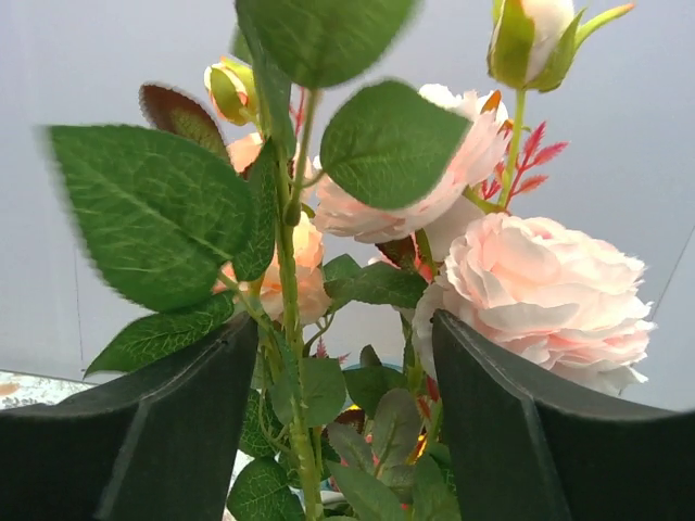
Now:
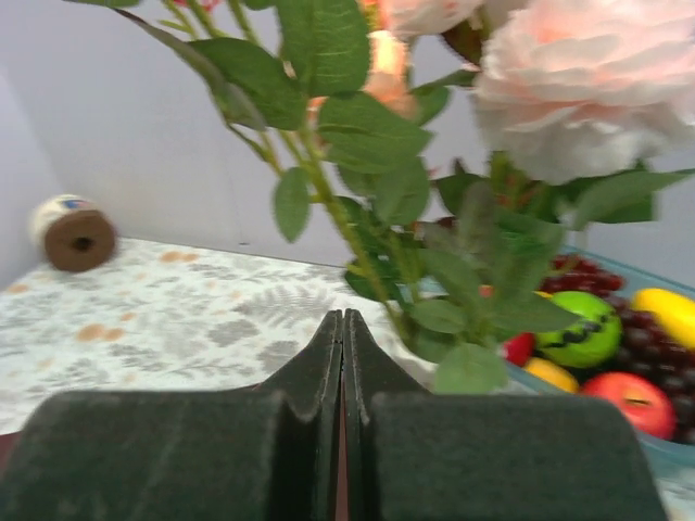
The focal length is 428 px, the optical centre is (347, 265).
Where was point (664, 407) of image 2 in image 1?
out of view
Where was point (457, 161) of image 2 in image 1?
[370, 351]
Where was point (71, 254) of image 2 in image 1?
out of view
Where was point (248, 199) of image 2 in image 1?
[99, 318]
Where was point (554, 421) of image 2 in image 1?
on the gripper
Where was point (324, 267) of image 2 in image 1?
hidden
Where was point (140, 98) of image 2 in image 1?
out of view
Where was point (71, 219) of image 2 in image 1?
out of view
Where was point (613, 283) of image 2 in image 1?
hidden
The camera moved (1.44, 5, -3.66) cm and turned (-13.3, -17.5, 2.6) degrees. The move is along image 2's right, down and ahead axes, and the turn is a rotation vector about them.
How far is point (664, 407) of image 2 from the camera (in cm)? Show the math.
Match in image 1: out of view, so can't triangulate
Depth ≈ 39.0 cm
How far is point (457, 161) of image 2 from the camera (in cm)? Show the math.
Match in image 1: (370, 351)
Lens distortion: small
With the camera's turn undone = (370, 351) rotated by (13.3, 17.5, -2.6) degrees = (508, 248)
Shift in y = 248 − 161 = 87 px
Pixels from centre = 248 − 265 = -17 px
Depth = (focal length × move down − pixels from centre × move ahead) / shift = (428 × 5 − (-17) × (-3.66)) / 87 = (2140 − 62.22) / 87 = 2077.78 / 87 = 23.9 cm
